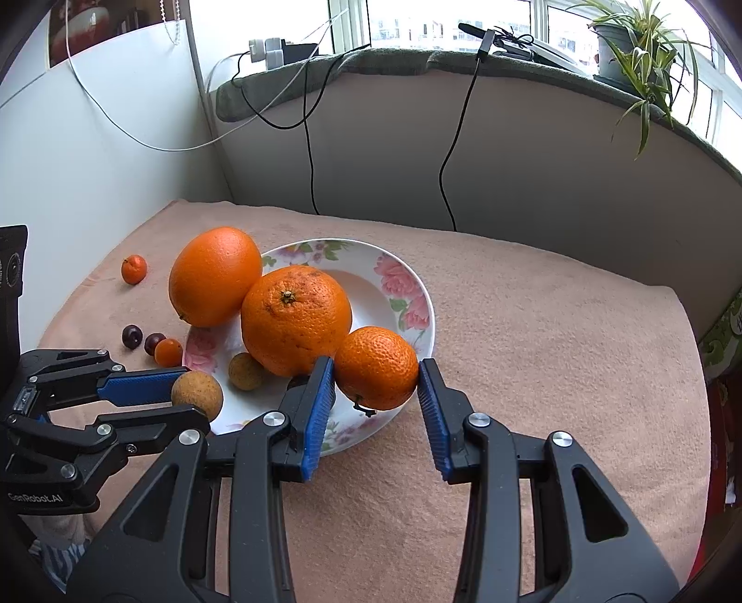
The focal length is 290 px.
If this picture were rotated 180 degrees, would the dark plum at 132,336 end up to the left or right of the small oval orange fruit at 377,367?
right

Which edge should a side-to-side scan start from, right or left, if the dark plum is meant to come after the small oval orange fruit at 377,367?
right

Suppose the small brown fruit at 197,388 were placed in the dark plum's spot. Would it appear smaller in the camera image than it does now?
yes

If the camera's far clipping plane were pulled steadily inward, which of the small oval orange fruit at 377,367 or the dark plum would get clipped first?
the dark plum

